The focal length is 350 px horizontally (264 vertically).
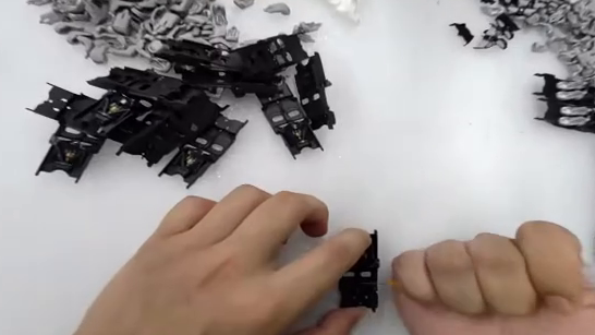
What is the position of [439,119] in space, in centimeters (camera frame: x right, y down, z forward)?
(9.8, -4.4, 23.9)

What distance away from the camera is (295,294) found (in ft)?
0.472

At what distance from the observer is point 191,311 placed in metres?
0.139

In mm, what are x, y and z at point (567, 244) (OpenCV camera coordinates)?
(115, 44, 150)

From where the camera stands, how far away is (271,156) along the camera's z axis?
21.4 cm

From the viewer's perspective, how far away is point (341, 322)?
183 millimetres

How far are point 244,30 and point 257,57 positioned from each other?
1.74 inches

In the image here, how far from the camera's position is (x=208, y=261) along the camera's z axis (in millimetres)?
149

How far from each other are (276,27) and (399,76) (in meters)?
0.092

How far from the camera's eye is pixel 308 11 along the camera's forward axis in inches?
8.86

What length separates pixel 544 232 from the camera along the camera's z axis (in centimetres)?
15.7

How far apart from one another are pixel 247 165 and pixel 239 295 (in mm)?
100

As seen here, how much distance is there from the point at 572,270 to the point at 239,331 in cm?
14.0

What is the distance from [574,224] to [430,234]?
11.6 centimetres

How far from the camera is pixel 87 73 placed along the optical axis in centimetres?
19.0

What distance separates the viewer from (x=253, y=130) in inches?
8.39

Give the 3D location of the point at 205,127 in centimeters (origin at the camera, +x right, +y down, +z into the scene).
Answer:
(-5.3, -3.0, 19.5)
